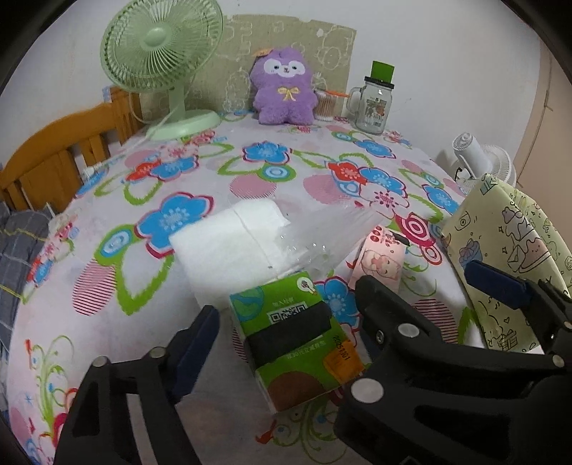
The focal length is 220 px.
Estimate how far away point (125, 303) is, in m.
0.134
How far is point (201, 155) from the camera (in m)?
0.297
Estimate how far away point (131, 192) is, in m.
0.225
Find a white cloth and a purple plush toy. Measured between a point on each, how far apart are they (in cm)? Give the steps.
White cloth: at (229, 252), depth ~ 14.9 cm
Purple plush toy: at (281, 76), depth ~ 35.7 cm
Gap across the image ~ 36.7 cm
Depth gap = 35.7 - 14.9 = 20.8 cm
Distance = sqrt(gap across the image**2 + depth gap**2) = sqrt(36.7**2 + 20.8**2) = 42.2 cm
